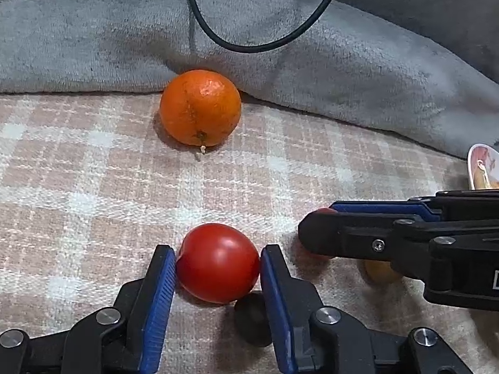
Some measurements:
breadth of the orange near x=199, y=105:
4 centimetres
the orange near x=199, y=105 camera distance:
15 centimetres
lens-to-red tomato near x=217, y=259 distance:
11 centimetres
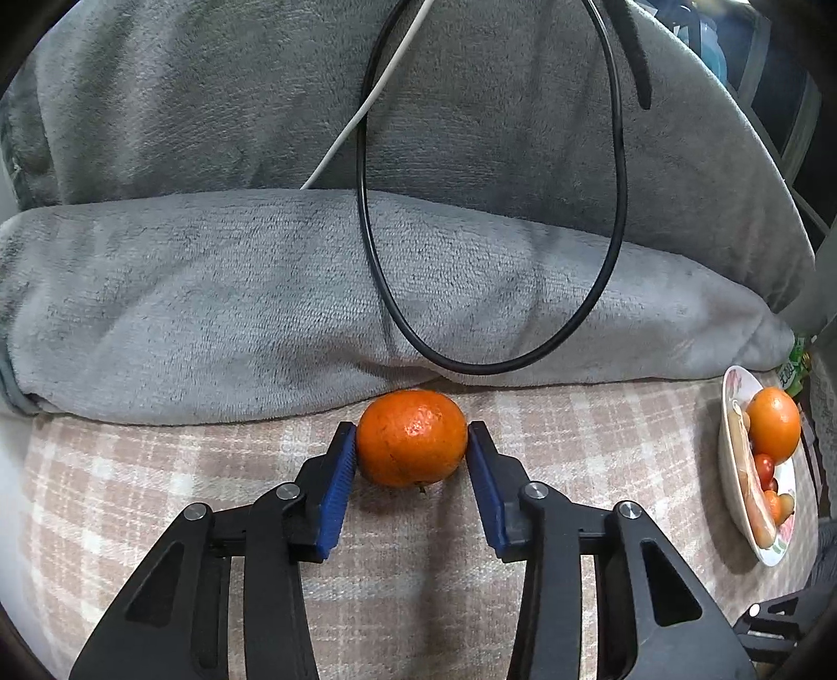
breadth of the mandarin near x=411, y=433:
4 centimetres
the grey blanket near x=234, y=305 camera distance:
10 centimetres
lens-to-mandarin near x=411, y=433 distance:
10 centimetres
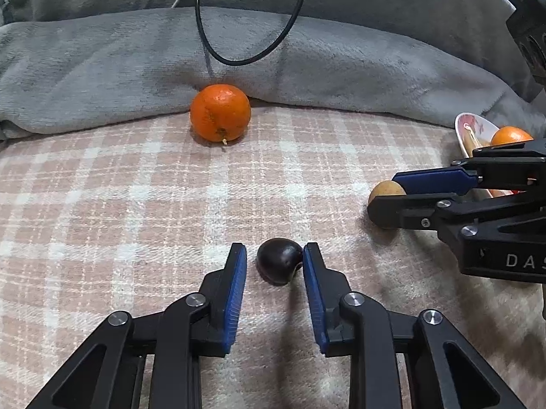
breadth of the small dark fruit:
2 centimetres
the grey blanket near x=139, y=50 camera distance:
16 centimetres
lens-to-orange near x=220, y=109 distance:
16 centimetres
